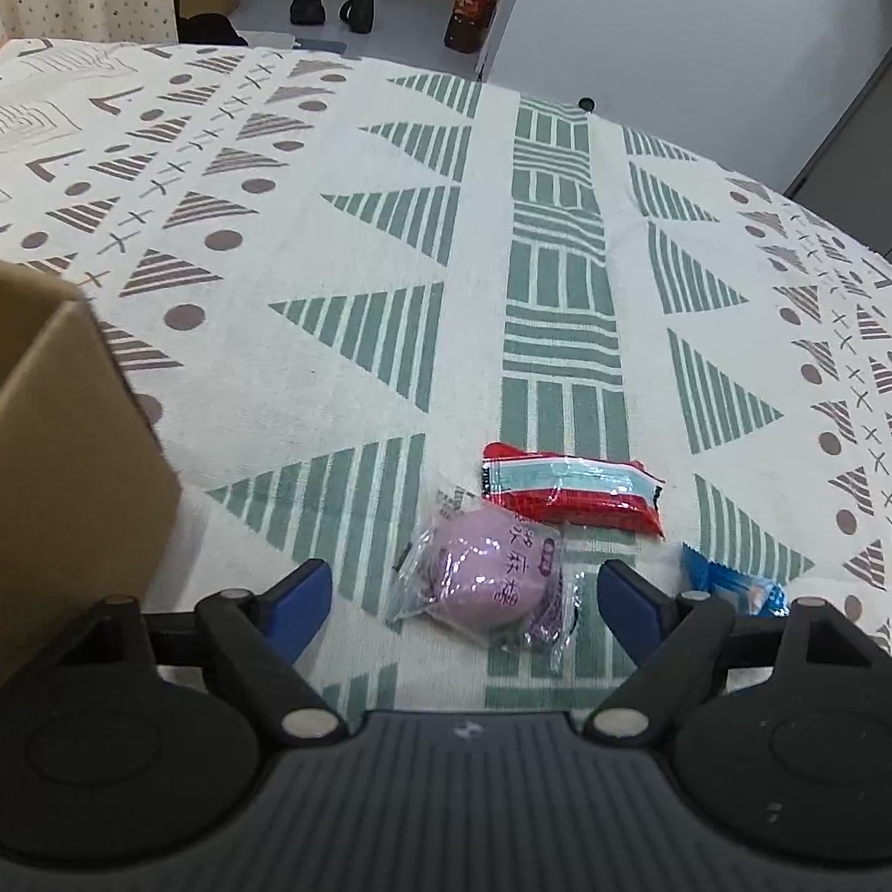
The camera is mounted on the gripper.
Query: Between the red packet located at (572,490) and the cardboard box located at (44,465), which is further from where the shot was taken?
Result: red packet
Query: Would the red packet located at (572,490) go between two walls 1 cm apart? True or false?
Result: False.
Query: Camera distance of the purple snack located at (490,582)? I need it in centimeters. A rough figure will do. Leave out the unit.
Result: 15
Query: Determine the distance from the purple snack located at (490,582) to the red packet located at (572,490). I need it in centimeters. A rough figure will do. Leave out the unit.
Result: 5
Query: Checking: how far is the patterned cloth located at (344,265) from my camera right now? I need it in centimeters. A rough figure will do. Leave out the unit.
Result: 23
